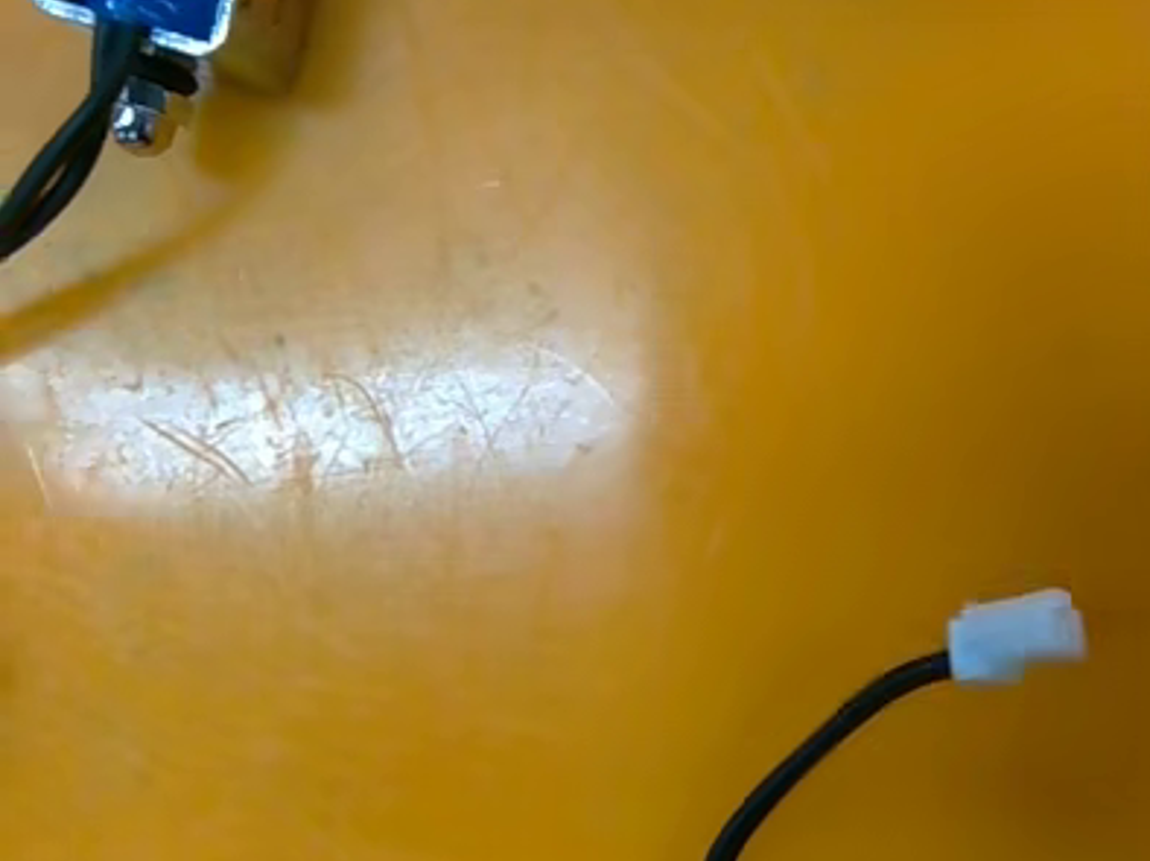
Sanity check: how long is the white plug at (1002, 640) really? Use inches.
0.5
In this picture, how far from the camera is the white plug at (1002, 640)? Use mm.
98
